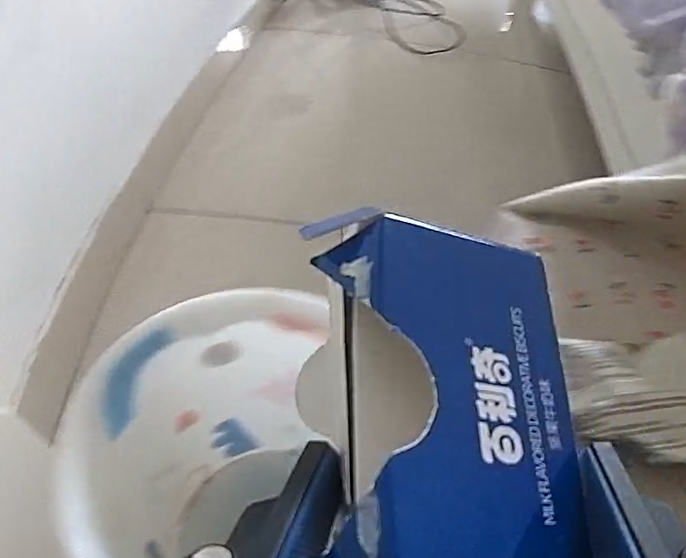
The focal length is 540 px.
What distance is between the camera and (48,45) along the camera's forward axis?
0.436m

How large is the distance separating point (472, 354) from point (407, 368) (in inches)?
0.58

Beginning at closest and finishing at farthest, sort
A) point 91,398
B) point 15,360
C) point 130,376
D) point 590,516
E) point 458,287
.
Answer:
point 590,516 → point 458,287 → point 91,398 → point 130,376 → point 15,360

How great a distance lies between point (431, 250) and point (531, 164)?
791mm

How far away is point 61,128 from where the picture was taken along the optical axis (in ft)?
1.636

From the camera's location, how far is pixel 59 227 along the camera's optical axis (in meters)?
0.531

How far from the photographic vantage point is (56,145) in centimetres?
49.6

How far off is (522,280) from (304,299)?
14.8 centimetres

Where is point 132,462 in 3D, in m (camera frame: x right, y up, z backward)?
(-0.120, -0.096, -0.268)

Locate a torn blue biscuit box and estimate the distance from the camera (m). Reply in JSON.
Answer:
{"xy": [455, 419], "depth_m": 0.103}

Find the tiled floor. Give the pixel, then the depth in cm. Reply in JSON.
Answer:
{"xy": [393, 106], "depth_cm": 92.2}

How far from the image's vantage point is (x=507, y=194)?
78.8 cm

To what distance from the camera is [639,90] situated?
65.2 cm

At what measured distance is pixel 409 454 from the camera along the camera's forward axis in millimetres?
96

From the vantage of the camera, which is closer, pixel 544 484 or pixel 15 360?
pixel 544 484

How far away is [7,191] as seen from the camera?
1.402 feet

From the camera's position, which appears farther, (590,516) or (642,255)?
(642,255)

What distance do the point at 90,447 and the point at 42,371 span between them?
13.67 inches

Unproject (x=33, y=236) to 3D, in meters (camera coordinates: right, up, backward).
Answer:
(-0.321, 0.048, -0.483)
